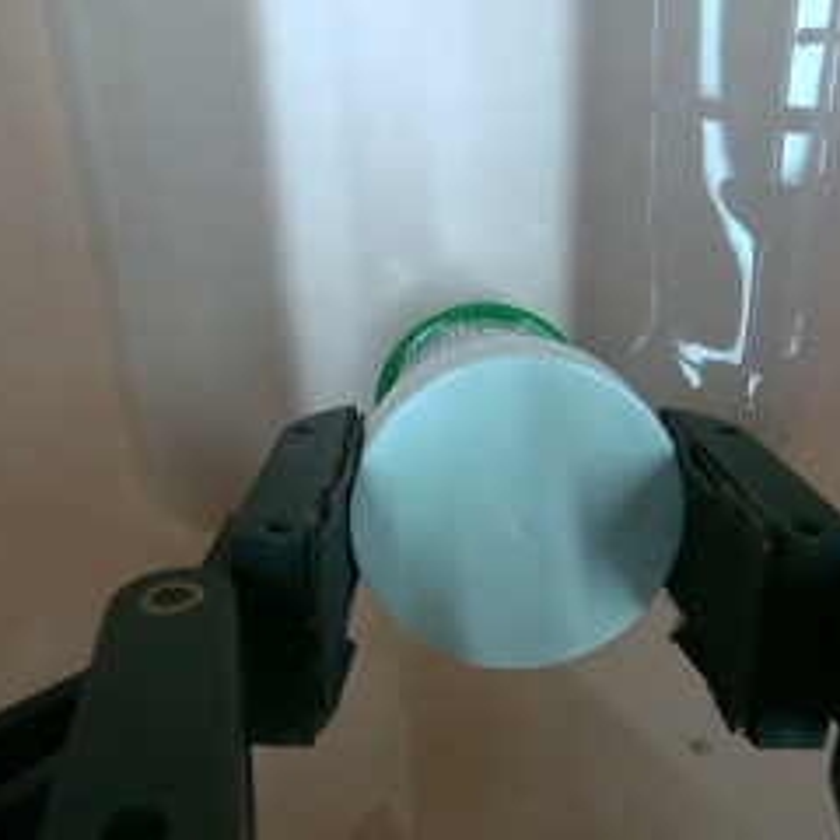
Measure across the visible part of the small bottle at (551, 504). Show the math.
True size ≈ 3.6 cm
Edge pixels: (367, 443), (675, 546)
Apparent size = √((675 − 367)² + (546 − 443)²) = 325 px
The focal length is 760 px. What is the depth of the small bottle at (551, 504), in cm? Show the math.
Distance = focal length × true size / apparent size = 760 × 3.6 / 325 = 8.4 cm
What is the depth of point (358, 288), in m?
0.15
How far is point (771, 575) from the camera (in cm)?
6.9
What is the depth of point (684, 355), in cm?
16.0
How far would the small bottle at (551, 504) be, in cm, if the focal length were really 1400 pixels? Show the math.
Distance = focal length × true size / apparent size = 1400 × 3.6 / 325 = 15.5 cm
